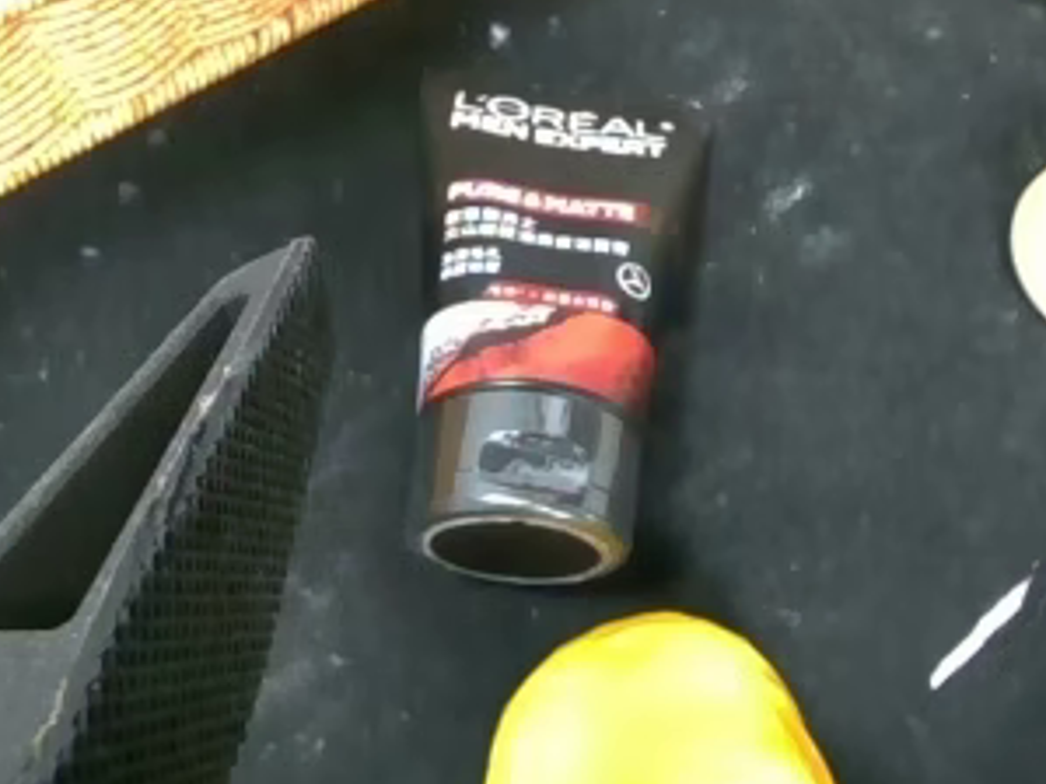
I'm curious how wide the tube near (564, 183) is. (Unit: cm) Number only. 5.2
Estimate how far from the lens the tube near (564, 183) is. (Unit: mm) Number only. 276
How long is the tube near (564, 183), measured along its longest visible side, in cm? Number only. 12.2
